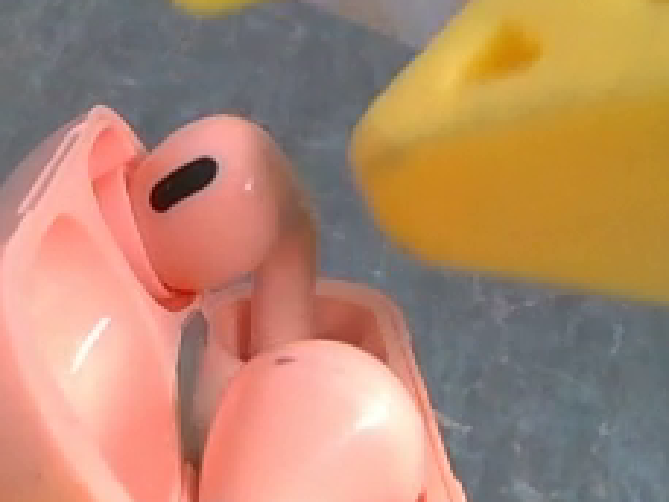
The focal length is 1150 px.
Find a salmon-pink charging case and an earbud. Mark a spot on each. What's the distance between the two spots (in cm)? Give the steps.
Salmon-pink charging case: at (33, 363), depth ~ 6.2 cm
Earbud: at (311, 477), depth ~ 7.1 cm
Difference in the image plane ~ 1.7 cm
Depth difference = 7.1 - 6.2 = 0.9 cm
Total distance = sqrt(difference in the image plane**2 + depth difference**2) = sqrt(1.7**2 + 0.9**2) = 1.9 cm
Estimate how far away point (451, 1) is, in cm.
77.4
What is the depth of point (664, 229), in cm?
8.2
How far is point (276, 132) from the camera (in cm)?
62.5
